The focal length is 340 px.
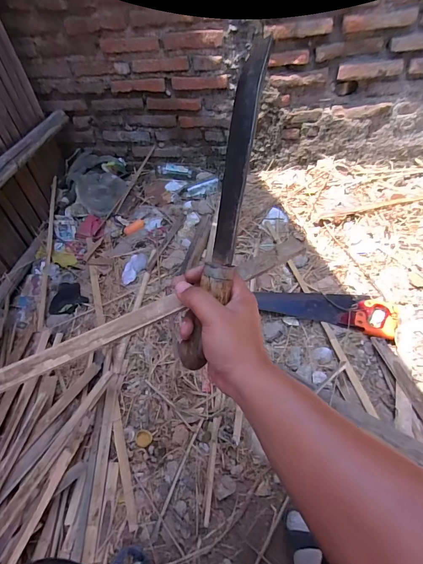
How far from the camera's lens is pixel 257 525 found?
0.68 metres

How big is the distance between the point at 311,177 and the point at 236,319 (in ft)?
3.80

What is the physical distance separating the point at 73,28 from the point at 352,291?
1.27 meters

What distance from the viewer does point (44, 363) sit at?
349 millimetres

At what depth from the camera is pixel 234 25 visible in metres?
1.08

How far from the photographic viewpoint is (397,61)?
1.16m

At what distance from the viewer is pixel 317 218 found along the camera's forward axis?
117.4 centimetres

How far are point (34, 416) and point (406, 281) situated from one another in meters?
1.05

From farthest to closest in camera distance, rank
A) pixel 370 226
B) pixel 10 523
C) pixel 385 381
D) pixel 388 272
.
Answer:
pixel 370 226
pixel 388 272
pixel 385 381
pixel 10 523

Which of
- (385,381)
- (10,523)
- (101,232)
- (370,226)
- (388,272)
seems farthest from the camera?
(101,232)

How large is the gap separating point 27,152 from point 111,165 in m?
0.40

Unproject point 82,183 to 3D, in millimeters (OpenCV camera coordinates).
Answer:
(-494, -376, 1302)

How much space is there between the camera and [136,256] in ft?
3.76

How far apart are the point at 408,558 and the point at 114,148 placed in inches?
60.70

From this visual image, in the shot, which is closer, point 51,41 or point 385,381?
point 385,381

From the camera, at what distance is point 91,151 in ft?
4.85

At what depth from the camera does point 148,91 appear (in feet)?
4.17

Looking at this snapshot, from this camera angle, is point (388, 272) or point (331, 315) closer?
point (331, 315)

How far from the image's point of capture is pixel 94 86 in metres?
1.28

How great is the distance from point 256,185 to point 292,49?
0.46 metres

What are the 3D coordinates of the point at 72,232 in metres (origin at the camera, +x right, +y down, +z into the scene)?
(-0.518, -0.185, 1.267)

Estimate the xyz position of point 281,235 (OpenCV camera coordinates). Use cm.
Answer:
(23.9, -15.9, 115.9)
